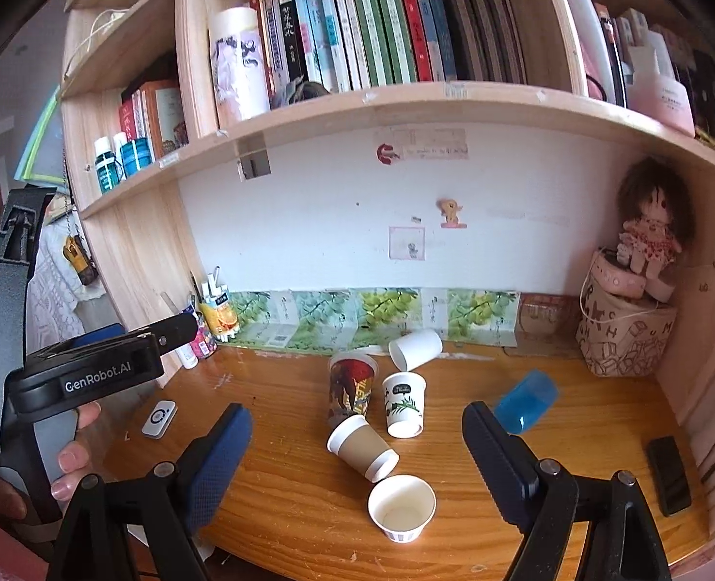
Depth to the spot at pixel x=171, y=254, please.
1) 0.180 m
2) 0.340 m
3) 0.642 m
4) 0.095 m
3
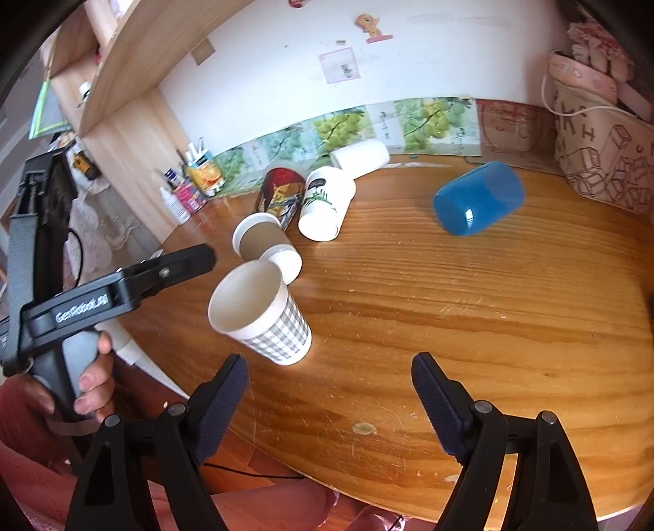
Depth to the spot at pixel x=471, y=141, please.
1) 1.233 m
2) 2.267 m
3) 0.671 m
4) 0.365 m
4
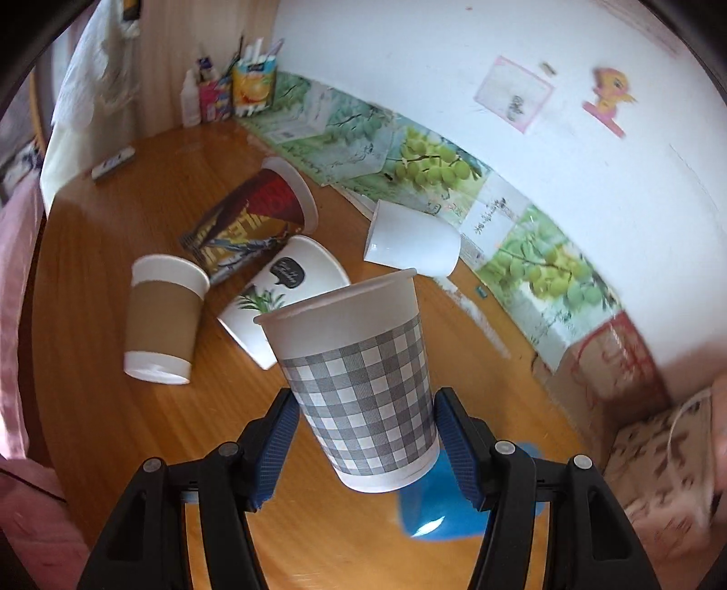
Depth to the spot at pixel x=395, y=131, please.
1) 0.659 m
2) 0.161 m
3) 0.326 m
3
